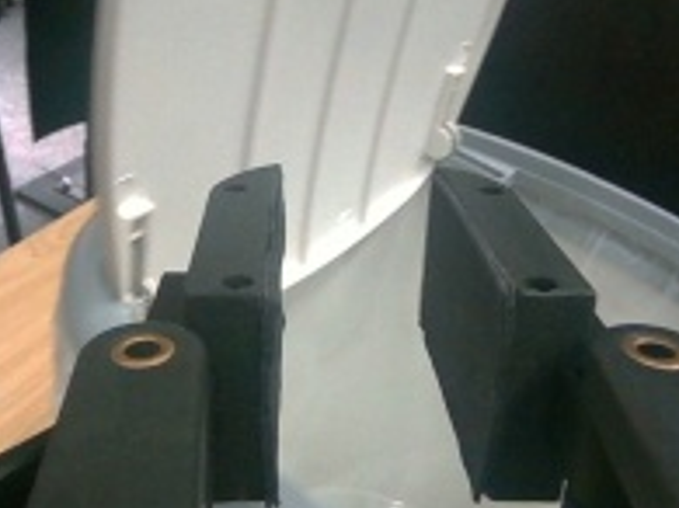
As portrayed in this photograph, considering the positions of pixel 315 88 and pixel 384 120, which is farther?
pixel 384 120

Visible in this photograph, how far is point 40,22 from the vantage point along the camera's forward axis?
134.2cm

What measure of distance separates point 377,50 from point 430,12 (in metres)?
0.026

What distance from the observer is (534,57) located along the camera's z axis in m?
1.189

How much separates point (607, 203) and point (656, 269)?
2.7 cm

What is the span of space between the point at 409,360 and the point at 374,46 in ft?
0.582

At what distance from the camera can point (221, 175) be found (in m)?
0.191

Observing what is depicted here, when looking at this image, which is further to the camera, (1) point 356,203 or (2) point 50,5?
(2) point 50,5

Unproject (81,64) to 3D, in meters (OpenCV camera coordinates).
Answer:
(-0.507, -0.372, 1.431)

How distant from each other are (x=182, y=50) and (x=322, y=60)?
5.7cm

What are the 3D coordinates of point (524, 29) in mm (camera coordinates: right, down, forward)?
(284, -350, 1180)

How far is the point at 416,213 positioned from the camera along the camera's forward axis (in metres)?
0.308

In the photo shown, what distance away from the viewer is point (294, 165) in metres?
0.218

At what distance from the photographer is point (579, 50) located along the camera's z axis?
1153 millimetres

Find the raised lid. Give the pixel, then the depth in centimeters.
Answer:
(315, 1), 18.5 centimeters

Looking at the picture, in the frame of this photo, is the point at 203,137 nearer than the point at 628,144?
Yes

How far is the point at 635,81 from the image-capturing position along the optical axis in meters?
1.135

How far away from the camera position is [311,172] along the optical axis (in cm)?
22.7
